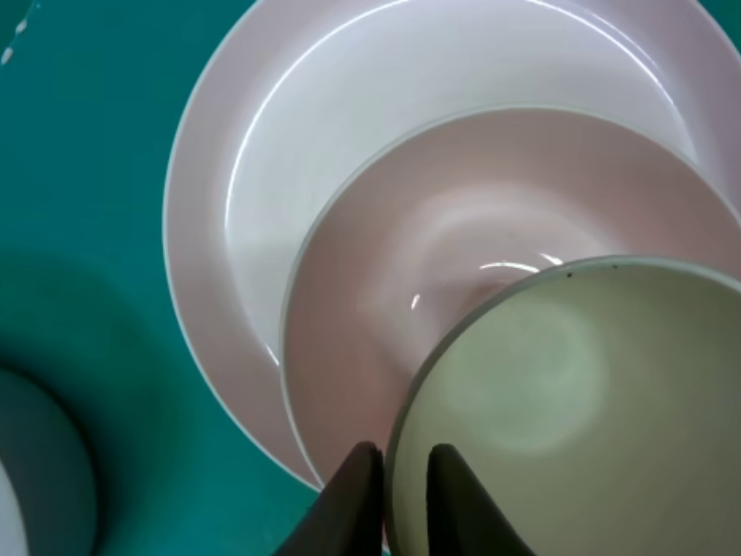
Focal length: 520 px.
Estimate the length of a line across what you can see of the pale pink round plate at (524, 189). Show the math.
Actual size ≈ 10.8 cm
Edge pixels: (284, 343), (696, 170)
Size in the image = √((696 − 284)² + (343 − 170)²) = 447 px
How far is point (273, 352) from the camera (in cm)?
17.0
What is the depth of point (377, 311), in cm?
16.1
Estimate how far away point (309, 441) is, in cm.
12.6
